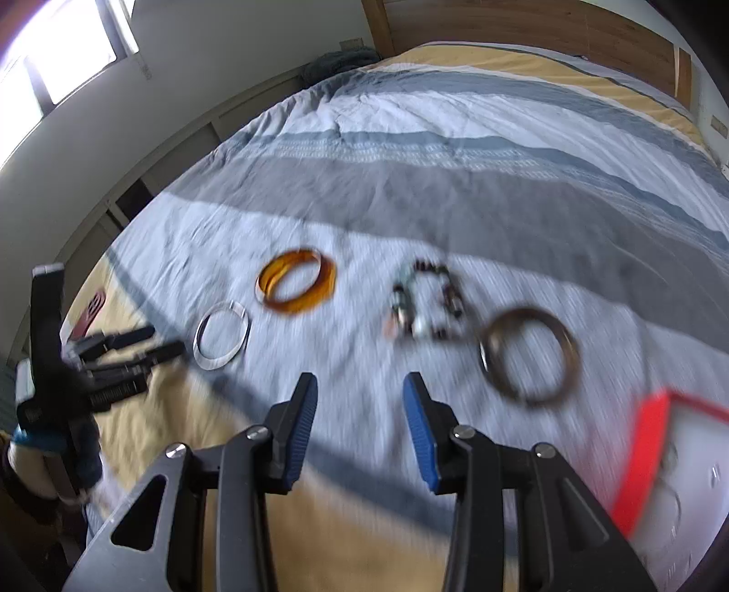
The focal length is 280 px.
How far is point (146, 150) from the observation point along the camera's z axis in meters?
0.801

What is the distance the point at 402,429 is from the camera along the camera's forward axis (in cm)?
16.1

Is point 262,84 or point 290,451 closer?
point 290,451

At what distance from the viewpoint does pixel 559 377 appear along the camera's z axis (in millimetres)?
149

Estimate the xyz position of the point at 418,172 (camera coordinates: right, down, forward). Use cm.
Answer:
(7.2, -16.9, 31.8)

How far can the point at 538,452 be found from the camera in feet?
0.209

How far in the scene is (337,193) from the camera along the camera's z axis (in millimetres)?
330

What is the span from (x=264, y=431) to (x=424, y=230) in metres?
0.228

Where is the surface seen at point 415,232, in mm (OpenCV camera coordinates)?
(52, -70, 255)

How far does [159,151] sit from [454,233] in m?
1.324

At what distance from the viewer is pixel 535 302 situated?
0.183 metres

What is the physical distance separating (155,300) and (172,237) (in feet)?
0.446

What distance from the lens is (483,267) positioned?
0.213m

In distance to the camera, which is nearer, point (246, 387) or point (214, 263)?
point (246, 387)

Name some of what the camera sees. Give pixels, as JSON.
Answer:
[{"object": "amber bangle", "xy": [297, 283]}, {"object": "wooden headboard", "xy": [523, 22]}, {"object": "beaded bracelet", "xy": [428, 306]}, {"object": "thin silver bangle", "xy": [222, 334]}, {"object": "dark brown bangle", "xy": [528, 359]}, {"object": "red tray", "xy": [646, 460]}]

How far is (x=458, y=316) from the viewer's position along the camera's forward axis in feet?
0.630

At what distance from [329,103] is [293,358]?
2.581 feet

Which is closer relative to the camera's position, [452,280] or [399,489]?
[399,489]
